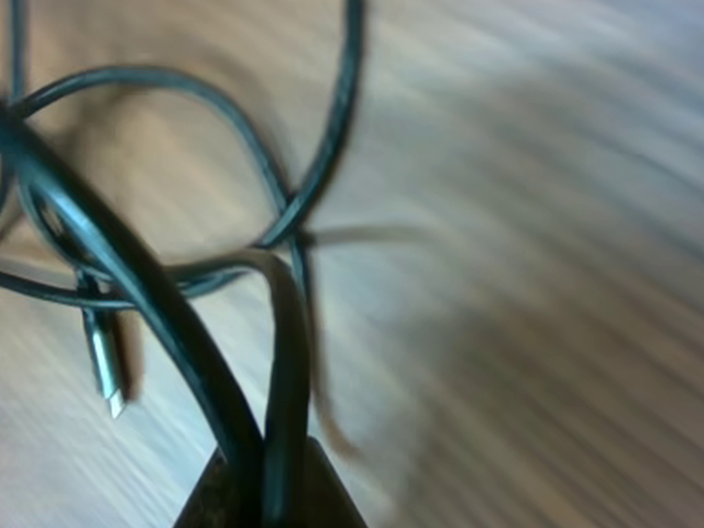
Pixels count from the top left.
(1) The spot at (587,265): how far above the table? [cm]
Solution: around 0.0 centimetres
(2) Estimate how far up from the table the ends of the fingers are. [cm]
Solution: around 7.4 centimetres
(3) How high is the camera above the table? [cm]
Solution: around 15.8 centimetres
